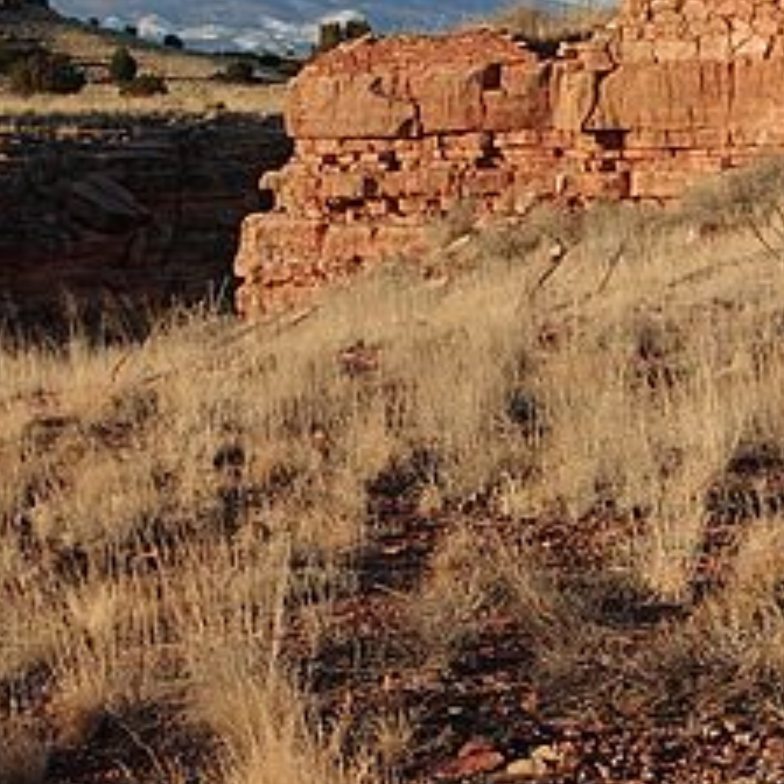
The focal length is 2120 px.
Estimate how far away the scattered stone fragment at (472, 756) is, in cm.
520.7
